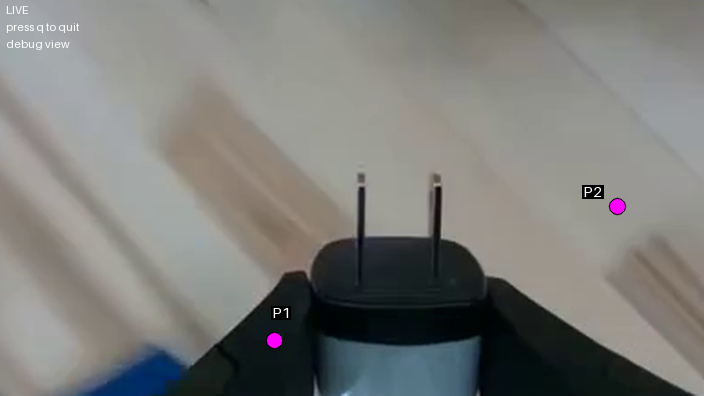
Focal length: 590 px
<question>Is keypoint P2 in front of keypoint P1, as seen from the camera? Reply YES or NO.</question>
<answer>NO</answer>
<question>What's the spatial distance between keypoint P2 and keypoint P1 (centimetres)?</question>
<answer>15.7 cm</answer>
